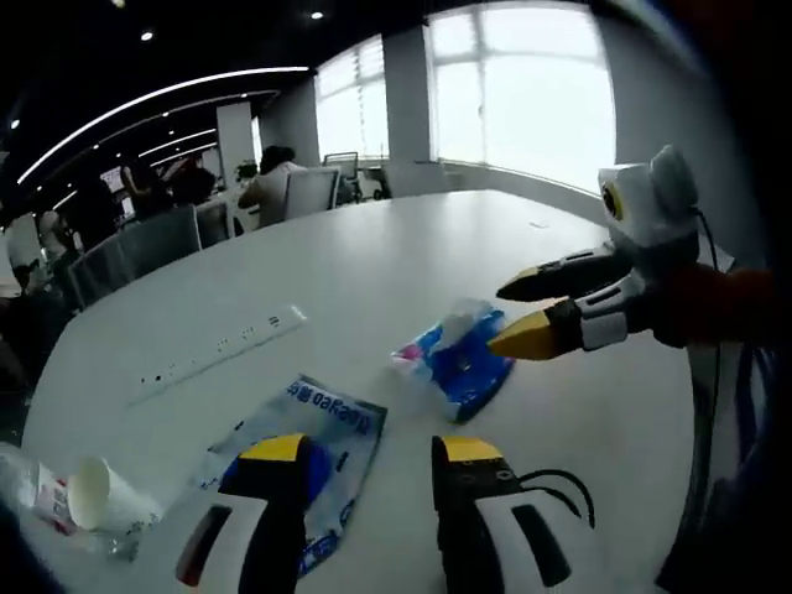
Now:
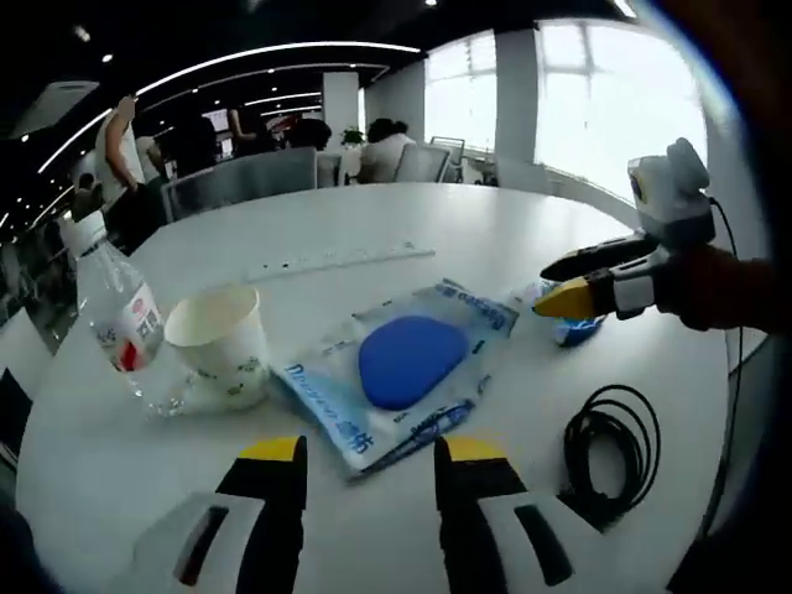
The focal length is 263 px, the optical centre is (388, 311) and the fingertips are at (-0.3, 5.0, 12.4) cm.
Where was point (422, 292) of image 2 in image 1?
[277, 401]
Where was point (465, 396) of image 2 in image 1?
[330, 526]
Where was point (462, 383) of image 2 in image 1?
[327, 509]
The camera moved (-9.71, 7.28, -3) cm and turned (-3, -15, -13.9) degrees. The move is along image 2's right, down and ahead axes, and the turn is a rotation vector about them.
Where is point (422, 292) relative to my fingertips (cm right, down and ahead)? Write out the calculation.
In image 1: (277, 401)
Lens distortion: too large to triangulate
Depth by eye: about 27.6 cm
Right of the camera = (x - centre x) * depth / focal length = (422 - 388) * 27.6 / 263 = 3.6 cm
Down from the camera = (y - centre y) * depth / focal length = (292 - 311) * 27.6 / 263 = -2.0 cm
From the fingertips = (right, down, depth) - fingertips = (3.6, -2.0, 27.6) - (-0.3, 5.0, 12.4) = (3.9, -7.0, 15.2) cm
Is that point where the fingertips would close? no
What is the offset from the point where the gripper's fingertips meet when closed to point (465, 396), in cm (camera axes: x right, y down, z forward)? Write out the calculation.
In image 1: (330, 526)
Lens distortion: too large to triangulate
Depth by eye: about 18.7 cm
Right of the camera: about 5.9 cm
Down from the camera: about 6.5 cm
From the fingertips = (right, down, depth) - fingertips = (5.9, 6.5, 18.7) - (-0.3, 5.0, 12.4) = (6.2, 1.5, 6.3) cm
Is that point where the fingertips would close? no
